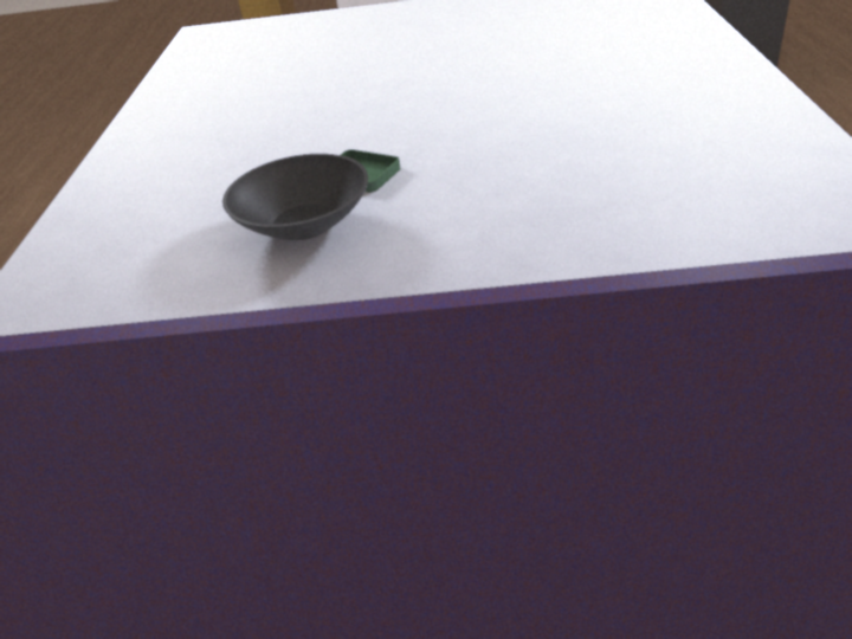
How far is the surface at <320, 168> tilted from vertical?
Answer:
39 deg.
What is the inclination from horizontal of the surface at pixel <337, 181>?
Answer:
44 deg.
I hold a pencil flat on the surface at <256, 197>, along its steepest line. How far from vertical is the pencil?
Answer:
45 deg.
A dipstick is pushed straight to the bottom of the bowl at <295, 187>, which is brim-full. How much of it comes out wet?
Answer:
5.0cm.
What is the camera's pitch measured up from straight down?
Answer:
51 deg.
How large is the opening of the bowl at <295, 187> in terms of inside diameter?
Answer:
17.9cm.
